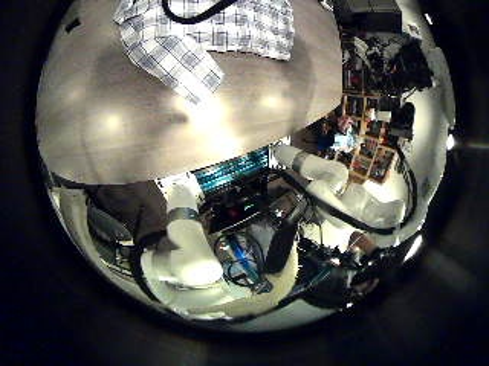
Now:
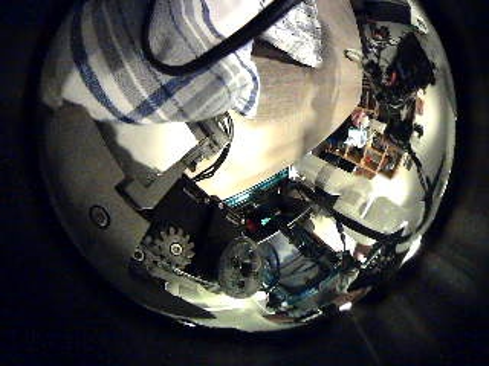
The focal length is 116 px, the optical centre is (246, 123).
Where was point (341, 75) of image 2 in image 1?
[314, 75]
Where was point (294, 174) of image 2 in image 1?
[274, 163]
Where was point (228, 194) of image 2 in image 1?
[210, 162]
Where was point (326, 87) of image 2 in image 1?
[297, 83]
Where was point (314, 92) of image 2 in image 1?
[284, 85]
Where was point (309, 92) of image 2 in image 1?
[279, 85]
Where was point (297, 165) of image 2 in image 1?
[276, 153]
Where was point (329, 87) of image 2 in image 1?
[300, 84]
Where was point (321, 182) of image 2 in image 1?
[297, 166]
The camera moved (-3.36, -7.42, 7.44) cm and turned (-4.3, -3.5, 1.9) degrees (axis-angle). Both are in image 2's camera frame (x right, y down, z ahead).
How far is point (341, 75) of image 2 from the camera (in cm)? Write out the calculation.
Same point in image 1: (314, 75)
Lens distortion: too large to triangulate
Estimated depth ≈ 32.6 cm
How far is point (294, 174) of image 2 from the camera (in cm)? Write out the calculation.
Same point in image 1: (274, 163)
Lens distortion: too large to triangulate
Estimated depth ≈ 47.6 cm
